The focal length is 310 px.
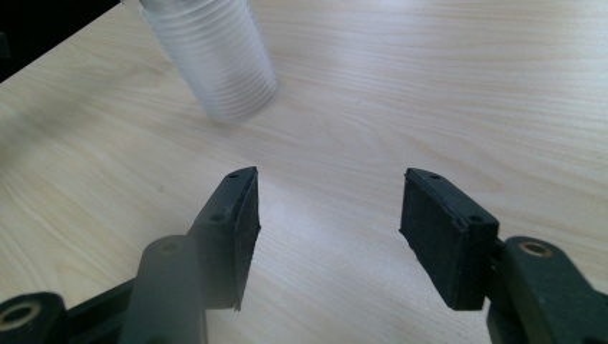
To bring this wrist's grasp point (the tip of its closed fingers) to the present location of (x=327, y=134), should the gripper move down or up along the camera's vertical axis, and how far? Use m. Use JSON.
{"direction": "up", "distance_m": 0.034}

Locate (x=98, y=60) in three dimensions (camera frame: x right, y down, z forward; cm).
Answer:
(-26.6, -14.4, 40.1)

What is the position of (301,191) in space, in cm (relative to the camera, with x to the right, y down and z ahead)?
(-0.1, 1.3, 20.0)

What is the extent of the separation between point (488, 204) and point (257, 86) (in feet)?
0.581

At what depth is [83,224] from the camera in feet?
0.757

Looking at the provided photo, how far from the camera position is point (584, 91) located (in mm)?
194

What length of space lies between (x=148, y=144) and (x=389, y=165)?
20.3 centimetres

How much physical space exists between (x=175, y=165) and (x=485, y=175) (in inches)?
8.45

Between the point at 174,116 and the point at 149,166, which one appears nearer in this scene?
the point at 149,166

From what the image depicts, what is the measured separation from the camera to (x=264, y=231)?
0.622 ft

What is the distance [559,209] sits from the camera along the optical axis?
0.155m

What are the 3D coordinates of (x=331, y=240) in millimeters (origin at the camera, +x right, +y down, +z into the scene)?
(16, 39, 175)

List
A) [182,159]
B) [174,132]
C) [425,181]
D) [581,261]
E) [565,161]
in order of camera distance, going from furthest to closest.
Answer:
[174,132] > [182,159] > [565,161] > [581,261] > [425,181]

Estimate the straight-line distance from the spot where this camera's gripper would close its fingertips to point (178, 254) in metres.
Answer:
0.060

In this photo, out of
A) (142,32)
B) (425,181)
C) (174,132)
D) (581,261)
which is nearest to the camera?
(425,181)

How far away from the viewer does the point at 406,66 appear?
0.248 meters

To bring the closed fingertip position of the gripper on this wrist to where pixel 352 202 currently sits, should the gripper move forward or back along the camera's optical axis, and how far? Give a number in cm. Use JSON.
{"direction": "forward", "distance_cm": 7.4}

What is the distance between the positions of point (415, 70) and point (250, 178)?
19.7 centimetres

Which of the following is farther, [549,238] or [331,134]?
[331,134]

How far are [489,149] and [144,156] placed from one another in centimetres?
25.6

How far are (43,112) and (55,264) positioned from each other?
0.228m

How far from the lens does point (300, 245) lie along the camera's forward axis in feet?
0.583

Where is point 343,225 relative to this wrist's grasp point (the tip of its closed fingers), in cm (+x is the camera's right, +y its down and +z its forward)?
(1.4, 2.5, 6.7)

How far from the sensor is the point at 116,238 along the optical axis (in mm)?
215

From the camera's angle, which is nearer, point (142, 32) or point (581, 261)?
point (581, 261)

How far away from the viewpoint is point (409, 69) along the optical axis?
244 millimetres

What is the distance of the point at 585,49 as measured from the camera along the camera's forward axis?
0.213 meters
